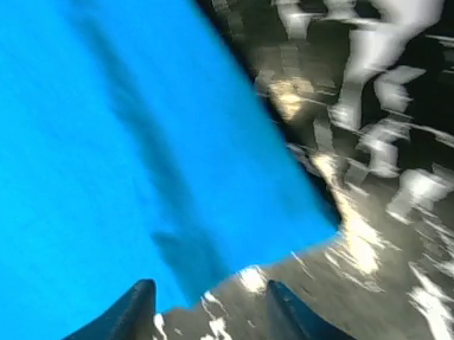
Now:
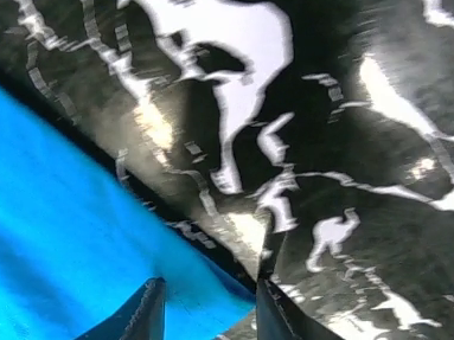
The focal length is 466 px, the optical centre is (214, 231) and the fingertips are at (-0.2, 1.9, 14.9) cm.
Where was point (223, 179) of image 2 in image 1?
[335, 112]
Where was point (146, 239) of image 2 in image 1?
[263, 151]
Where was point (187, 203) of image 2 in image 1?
[305, 129]
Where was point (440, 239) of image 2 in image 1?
out of view
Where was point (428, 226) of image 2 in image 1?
out of view
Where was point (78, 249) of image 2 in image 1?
[203, 143]
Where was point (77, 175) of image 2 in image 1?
[225, 81]
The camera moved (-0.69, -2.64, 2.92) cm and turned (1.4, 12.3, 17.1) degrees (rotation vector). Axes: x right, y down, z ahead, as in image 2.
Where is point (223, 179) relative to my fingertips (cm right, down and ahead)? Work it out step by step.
Match in image 1: (335, 112)
Lens distortion: small
Corrected for the turn = (335, 112) rotated by (-1.4, -12.3, -17.1) degrees = (196, 112)
Disparity in y = 112 − 179 = -67 px
Pixels from centre = 112 − 231 = -119 px
Depth = (focal length × move down − pixels from centre × move ahead) ÷ disparity = (466 × (-2.64) − (-119) × 2.92) ÷ (-67) = (-1230.24 − (-347.48)) ÷ (-67) = -882.76 ÷ (-67) = 13.2 cm
Right of the camera = (x − centre x) × depth ÷ focal length = (223 − 214) × 13.2 ÷ 466 = 0.3 cm
Down from the camera = (y − centre y) × depth ÷ focal length = (179 − 231) × 13.2 ÷ 466 = -1.5 cm
From the fingertips = (right, down, depth) − fingertips = (0.3, -1.5, 13.2) − (-0.2, 1.9, 14.9) = (0.5, -3.4, -1.7) cm
Is that point where the fingertips would close? no
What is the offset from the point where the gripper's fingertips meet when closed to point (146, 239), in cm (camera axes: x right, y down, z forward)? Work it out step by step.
Match in image 1: (263, 151)
Lens distortion: small
Corrected for the turn = (263, 151) rotated by (-1.4, -12.3, -17.1) degrees = (140, 166)
Disparity in y = 166 − 239 = -73 px
Pixels from centre = 166 − 231 = -65 px
Depth = (focal length × move down − pixels from centre × move ahead) ÷ disparity = (466 × (-2.64) − (-65) × 2.92) ÷ (-73) = (-1230.24 − (-189.8)) ÷ (-73) = -1040.44 ÷ (-73) = 14.3 cm
Right of the camera = (x − centre x) × depth ÷ focal length = (146 − 214) × 14.3 ÷ 466 = -2.1 cm
Down from the camera = (y − centre y) × depth ÷ focal length = (239 − 231) × 14.3 ÷ 466 = 0.2 cm
From the fingertips = (right, down, depth) − fingertips = (-2.1, 0.2, 14.3) − (-0.2, 1.9, 14.9) = (-1.9, -1.7, -0.6) cm
Is that point where the fingertips would close? maybe
